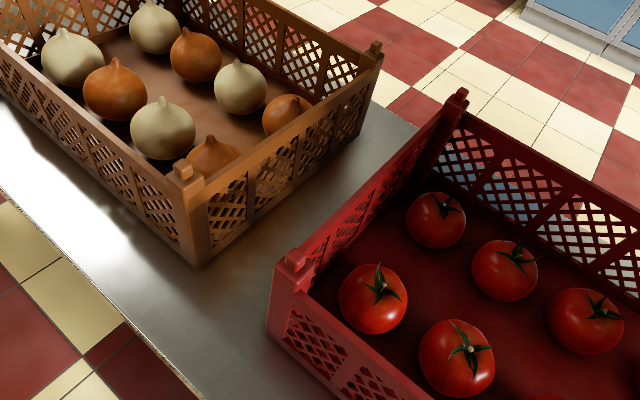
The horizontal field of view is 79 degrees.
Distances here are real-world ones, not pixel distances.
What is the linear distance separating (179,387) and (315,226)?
0.286 m

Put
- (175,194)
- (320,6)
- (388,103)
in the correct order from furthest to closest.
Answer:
1. (320,6)
2. (388,103)
3. (175,194)

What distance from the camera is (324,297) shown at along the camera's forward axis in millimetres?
402

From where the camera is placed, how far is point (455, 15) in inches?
52.64

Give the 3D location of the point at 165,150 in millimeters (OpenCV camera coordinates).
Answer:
(-179, -57, 448)

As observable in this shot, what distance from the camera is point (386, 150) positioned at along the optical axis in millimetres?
563

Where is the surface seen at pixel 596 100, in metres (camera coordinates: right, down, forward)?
(0.813, -0.293, 1.138)

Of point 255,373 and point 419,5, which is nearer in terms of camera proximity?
point 255,373

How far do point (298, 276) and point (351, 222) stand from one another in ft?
0.442

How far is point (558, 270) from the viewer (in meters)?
0.473

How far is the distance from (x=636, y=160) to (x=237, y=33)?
1023mm

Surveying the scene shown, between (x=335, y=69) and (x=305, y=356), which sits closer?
(x=305, y=356)

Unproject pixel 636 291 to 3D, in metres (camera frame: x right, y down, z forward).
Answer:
(0.359, 0.104, 0.440)

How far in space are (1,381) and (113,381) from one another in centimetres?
13.1

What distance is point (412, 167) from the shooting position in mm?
501

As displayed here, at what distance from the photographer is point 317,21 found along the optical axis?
1.160 metres

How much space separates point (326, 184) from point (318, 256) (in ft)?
0.537

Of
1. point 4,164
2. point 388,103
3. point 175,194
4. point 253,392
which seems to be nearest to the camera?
point 175,194

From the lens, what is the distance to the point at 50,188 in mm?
435

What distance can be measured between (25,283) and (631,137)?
4.569 feet

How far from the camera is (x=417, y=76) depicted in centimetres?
106.3

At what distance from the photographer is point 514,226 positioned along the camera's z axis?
1.606ft

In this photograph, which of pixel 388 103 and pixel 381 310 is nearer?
pixel 381 310
